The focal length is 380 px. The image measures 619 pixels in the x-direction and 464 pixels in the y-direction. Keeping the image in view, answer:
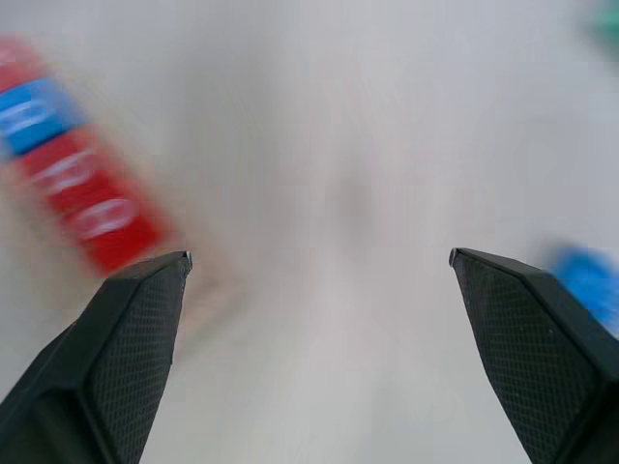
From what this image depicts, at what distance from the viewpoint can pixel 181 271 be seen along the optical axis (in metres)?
0.098

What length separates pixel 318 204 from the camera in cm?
18.9

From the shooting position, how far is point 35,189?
15.8 cm

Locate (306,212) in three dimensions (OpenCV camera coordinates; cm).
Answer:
(0.1, -1.0, 18.7)

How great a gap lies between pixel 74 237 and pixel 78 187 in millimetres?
22

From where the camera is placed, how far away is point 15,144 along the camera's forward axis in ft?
0.524

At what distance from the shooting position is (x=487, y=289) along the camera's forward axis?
84 millimetres

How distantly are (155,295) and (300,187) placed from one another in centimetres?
12.2

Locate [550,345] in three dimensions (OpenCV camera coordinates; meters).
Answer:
(0.041, 0.019, 0.063)

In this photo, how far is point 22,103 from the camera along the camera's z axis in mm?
167

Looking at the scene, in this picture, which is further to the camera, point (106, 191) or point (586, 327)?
point (106, 191)

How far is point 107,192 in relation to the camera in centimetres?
15.5

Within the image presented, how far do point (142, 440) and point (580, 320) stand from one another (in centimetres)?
8.1

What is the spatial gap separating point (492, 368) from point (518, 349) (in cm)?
1.3

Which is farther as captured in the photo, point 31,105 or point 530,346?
point 31,105

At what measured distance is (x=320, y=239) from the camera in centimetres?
18.2

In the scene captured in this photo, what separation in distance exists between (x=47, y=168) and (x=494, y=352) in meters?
0.174

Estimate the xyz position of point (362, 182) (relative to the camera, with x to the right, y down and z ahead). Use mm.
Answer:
(30, -26, 195)

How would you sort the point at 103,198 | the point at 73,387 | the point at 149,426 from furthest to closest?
the point at 103,198 > the point at 149,426 > the point at 73,387

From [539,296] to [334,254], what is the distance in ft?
0.381

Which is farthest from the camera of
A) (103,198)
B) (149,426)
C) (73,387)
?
(103,198)

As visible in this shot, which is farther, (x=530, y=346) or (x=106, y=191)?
(x=106, y=191)

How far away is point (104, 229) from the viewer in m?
0.148
